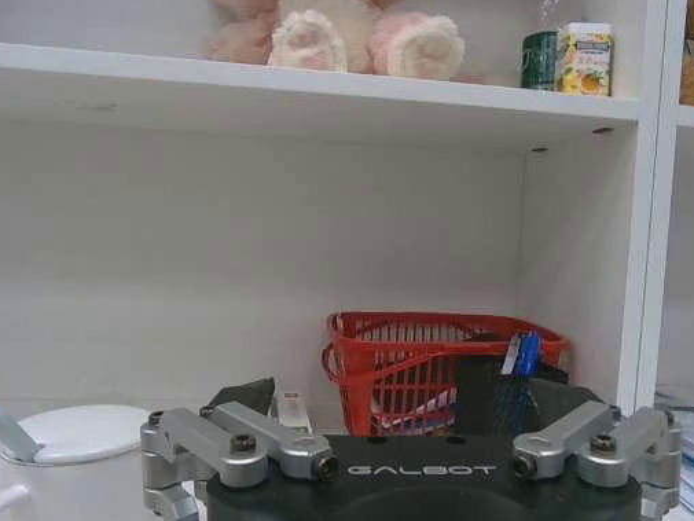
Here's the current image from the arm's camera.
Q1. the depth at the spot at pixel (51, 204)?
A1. 64.0 cm

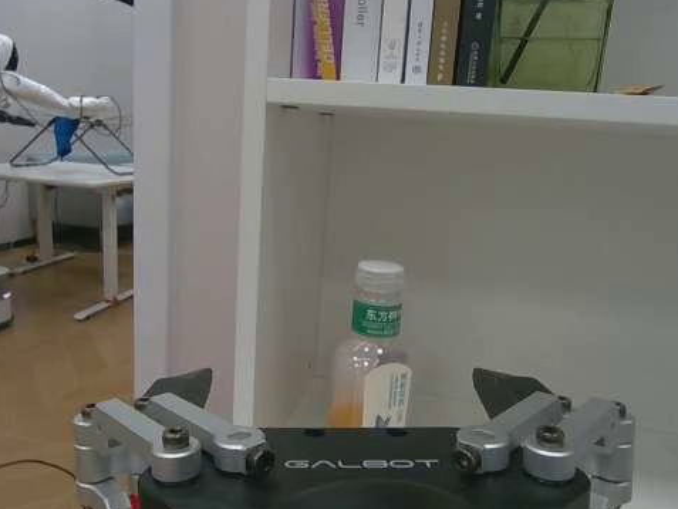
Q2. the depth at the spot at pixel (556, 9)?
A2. 47.2 cm

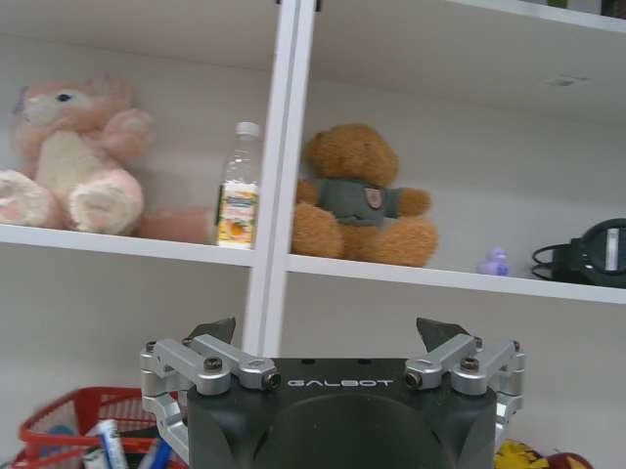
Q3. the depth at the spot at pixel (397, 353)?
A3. 66.4 cm

